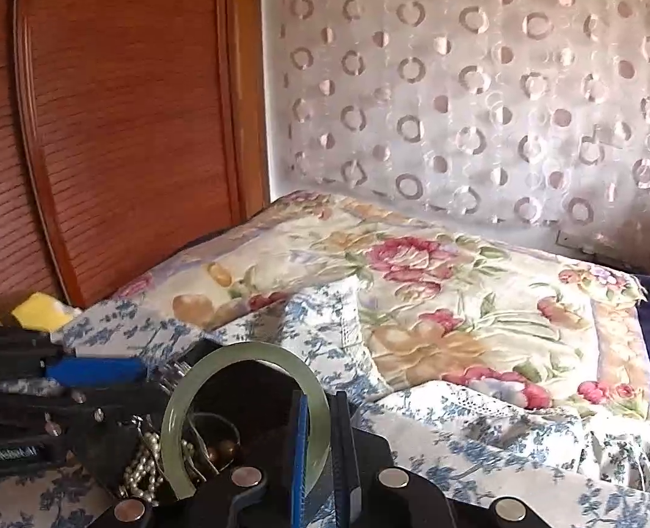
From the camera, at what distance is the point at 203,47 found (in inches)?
41.15

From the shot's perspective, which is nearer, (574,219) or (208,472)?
(208,472)

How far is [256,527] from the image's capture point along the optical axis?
6.3cm

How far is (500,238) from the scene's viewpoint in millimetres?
1891

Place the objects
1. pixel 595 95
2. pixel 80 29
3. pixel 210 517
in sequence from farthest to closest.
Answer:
pixel 595 95
pixel 80 29
pixel 210 517

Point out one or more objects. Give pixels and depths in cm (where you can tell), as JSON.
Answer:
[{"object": "red wooden headboard", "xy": [107, 113], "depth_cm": 82.0}, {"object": "pale green jade bangle", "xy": [175, 425]}, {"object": "box", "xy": [254, 388], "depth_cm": 24.7}]

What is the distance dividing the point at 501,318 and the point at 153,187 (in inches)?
40.12

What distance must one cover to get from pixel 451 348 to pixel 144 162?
942 mm

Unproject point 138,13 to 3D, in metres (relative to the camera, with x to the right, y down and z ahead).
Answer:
(-0.507, -0.727, 0.789)

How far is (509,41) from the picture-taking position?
1.440m

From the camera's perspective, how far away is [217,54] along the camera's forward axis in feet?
3.628

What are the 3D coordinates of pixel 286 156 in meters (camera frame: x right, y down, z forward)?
(-0.240, -0.680, 2.305)

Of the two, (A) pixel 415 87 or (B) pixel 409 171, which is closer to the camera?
(A) pixel 415 87

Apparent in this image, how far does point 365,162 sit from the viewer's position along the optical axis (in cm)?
209.1

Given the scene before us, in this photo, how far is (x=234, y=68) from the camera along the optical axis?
1186 millimetres

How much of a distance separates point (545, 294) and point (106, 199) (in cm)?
123.0

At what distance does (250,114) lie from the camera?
6.773 ft

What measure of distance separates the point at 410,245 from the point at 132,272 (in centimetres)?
86.0
